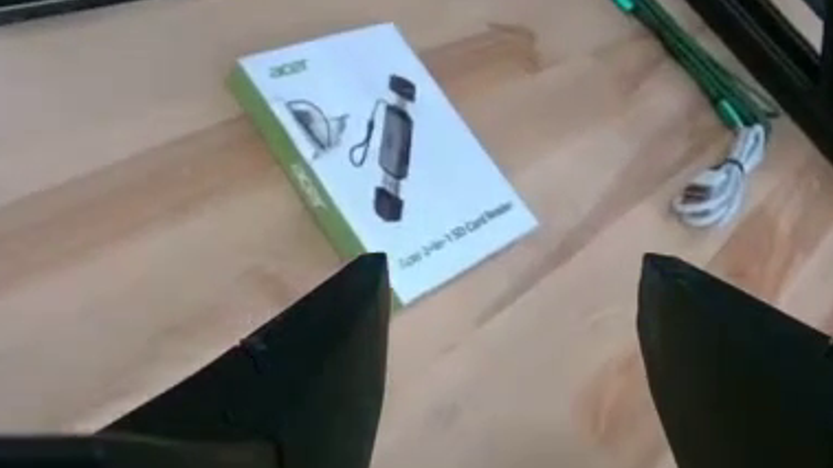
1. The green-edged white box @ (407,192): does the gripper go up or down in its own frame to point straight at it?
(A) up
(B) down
B
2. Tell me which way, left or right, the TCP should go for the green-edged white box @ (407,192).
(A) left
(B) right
A
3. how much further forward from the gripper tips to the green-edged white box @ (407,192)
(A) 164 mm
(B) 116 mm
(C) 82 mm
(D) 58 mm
A
